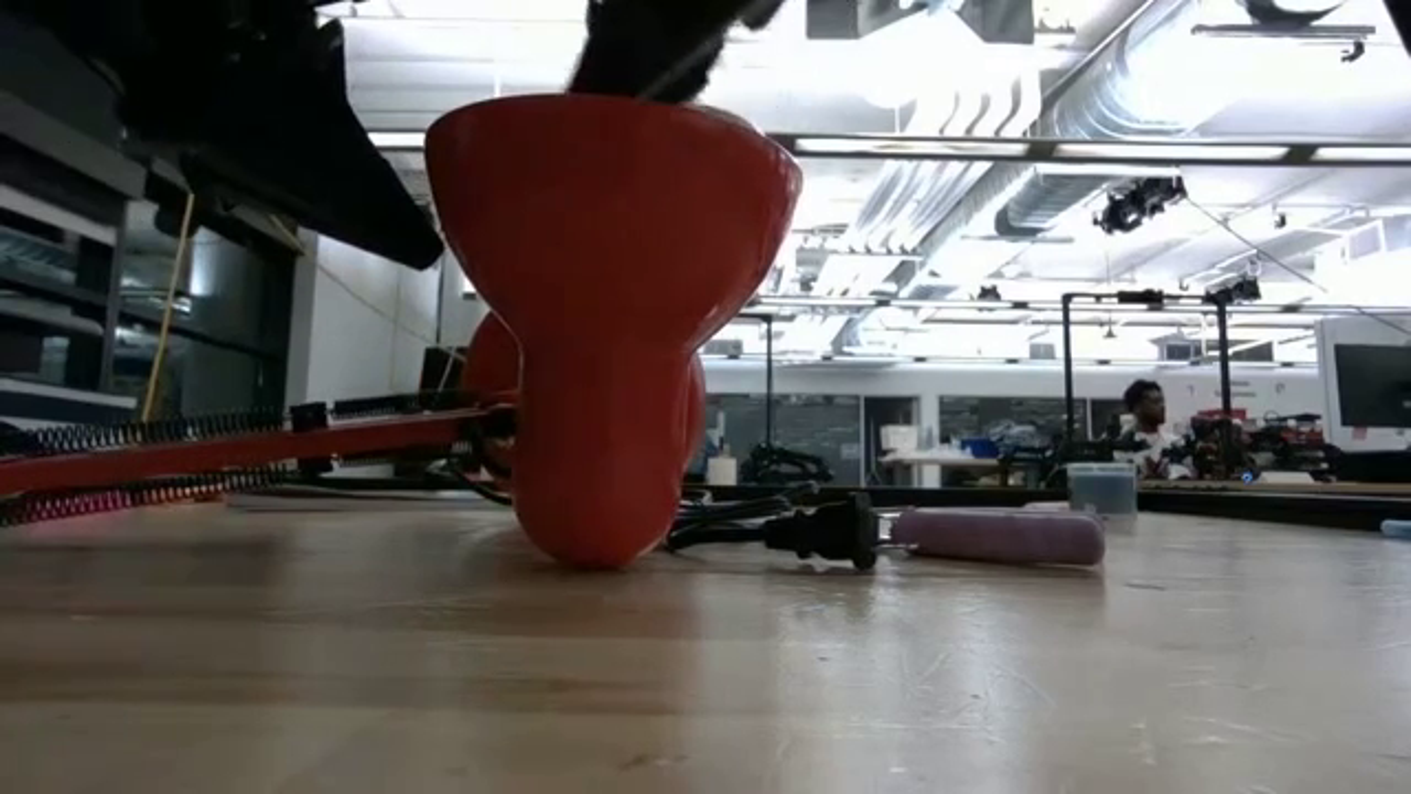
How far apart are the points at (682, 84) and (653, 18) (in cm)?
10.0
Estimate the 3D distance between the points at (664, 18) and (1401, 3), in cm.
39.9
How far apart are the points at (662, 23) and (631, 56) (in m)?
0.013
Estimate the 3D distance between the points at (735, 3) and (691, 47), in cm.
1.7
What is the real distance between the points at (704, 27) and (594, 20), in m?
0.031
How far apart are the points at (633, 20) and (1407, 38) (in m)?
0.413
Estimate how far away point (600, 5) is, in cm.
20.3
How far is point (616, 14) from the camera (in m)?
0.204
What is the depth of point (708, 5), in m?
0.204
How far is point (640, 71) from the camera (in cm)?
20.9
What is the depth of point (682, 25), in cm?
20.6
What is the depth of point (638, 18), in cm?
20.5
